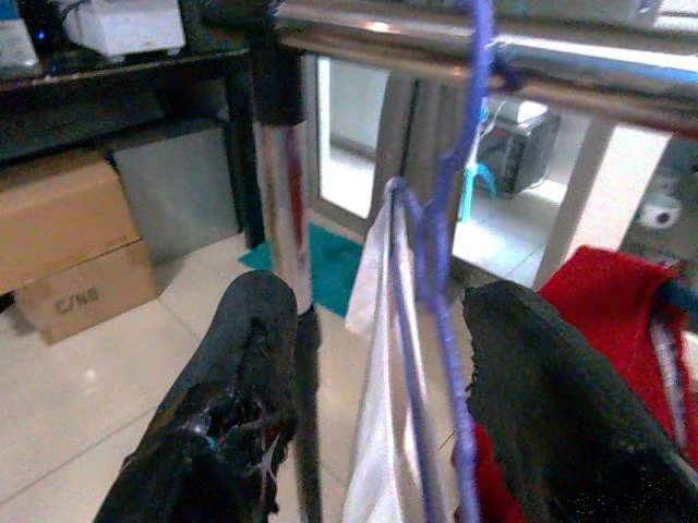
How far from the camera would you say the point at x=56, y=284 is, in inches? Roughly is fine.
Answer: About 46 in.
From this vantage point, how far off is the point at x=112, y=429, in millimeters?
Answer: Roughly 1004 mm.
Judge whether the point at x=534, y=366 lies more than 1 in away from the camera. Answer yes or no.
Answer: yes
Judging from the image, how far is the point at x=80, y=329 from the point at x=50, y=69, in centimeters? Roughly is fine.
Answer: My estimate is 69 cm.
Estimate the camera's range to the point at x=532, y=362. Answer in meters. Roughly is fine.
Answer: Roughly 0.07 m.
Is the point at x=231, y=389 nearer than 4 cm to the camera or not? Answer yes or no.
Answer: no
